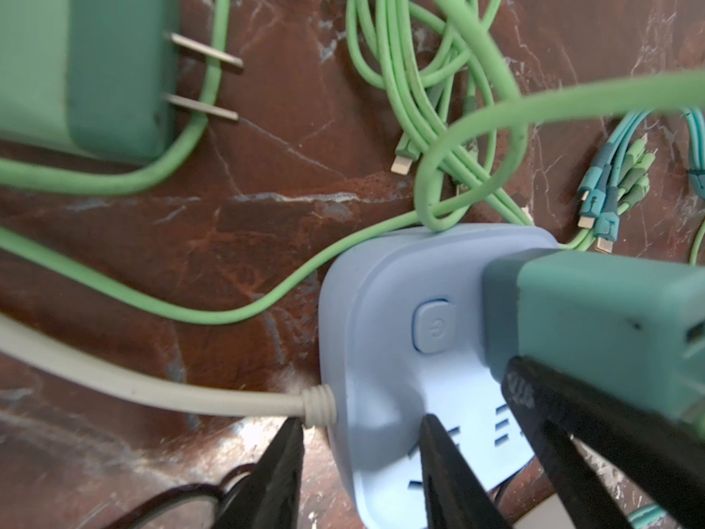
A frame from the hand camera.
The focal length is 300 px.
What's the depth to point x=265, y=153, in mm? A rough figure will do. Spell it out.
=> ninety-six millimetres
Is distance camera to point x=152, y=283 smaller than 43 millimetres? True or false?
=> false
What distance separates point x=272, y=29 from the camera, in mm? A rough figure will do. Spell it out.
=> ninety-three millimetres
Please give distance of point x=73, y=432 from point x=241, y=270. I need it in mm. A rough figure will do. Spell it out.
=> sixty millimetres
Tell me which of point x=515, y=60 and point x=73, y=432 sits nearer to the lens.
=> point x=73, y=432
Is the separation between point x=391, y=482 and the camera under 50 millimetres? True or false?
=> false
